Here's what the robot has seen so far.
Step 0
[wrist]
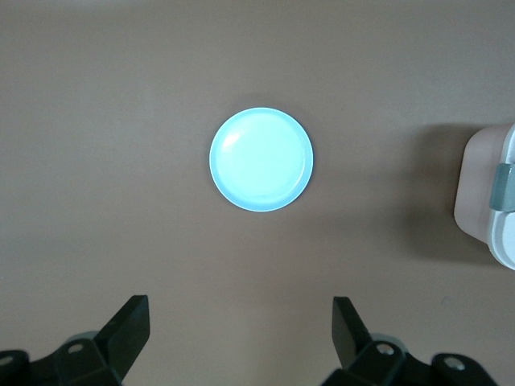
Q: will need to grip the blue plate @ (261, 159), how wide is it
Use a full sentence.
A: Width-wise, the blue plate @ (261, 159) comes in at 18.8 cm.
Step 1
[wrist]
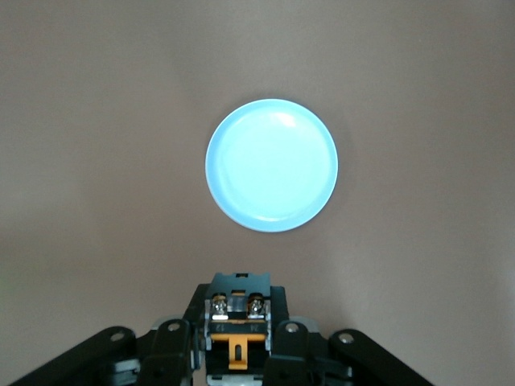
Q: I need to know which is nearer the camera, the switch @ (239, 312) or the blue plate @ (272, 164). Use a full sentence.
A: Between the switch @ (239, 312) and the blue plate @ (272, 164), the one closer to the camera is the switch.
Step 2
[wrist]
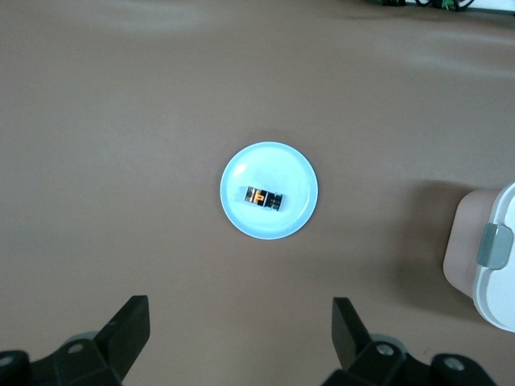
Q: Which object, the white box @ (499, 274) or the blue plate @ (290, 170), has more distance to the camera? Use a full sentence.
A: Of the white box @ (499, 274) and the blue plate @ (290, 170), the one with the larger depth is the blue plate.
